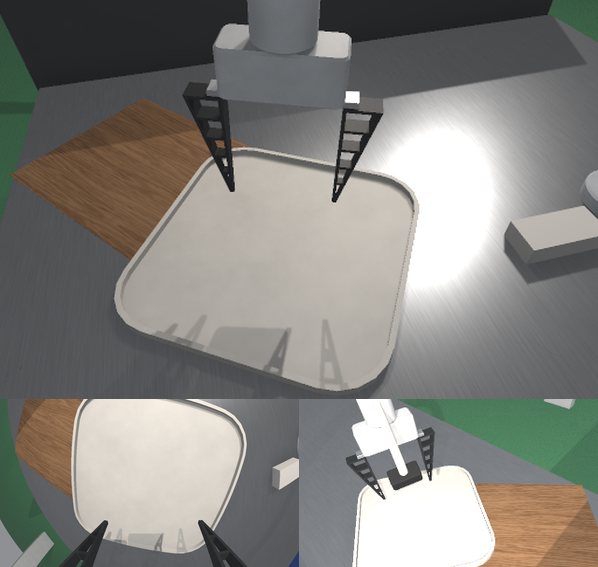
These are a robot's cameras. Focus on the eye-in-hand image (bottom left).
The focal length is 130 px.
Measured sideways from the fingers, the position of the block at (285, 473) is 0.295 m to the right.
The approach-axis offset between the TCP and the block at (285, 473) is 0.056 m.
